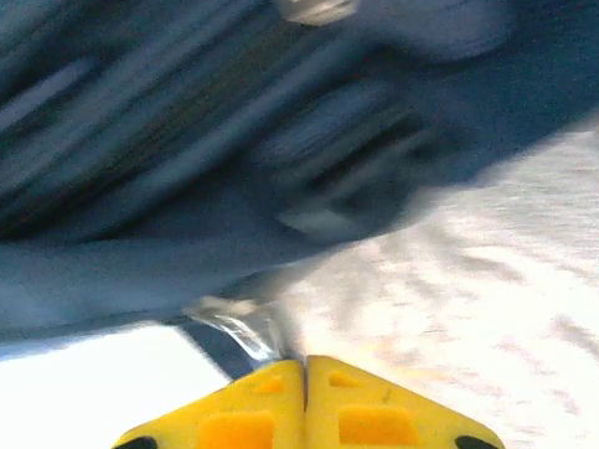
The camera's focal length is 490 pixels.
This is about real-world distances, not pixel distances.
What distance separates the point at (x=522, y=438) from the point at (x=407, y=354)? 2.0 inches
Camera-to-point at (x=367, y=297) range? 7.3 inches
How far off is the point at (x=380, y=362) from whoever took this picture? 7.3 inches
